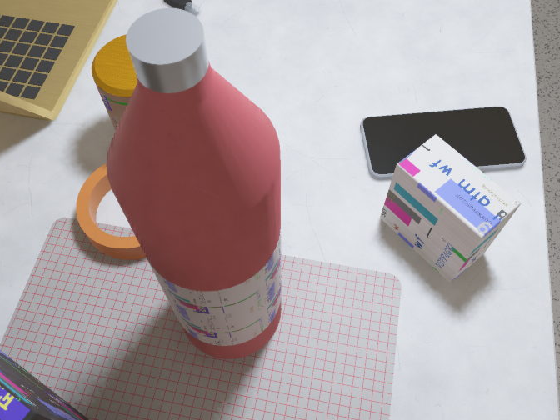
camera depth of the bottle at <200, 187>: 25 cm
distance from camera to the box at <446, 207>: 43 cm
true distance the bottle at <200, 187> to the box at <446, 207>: 24 cm
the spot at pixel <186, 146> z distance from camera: 24 cm
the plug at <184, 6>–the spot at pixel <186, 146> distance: 48 cm
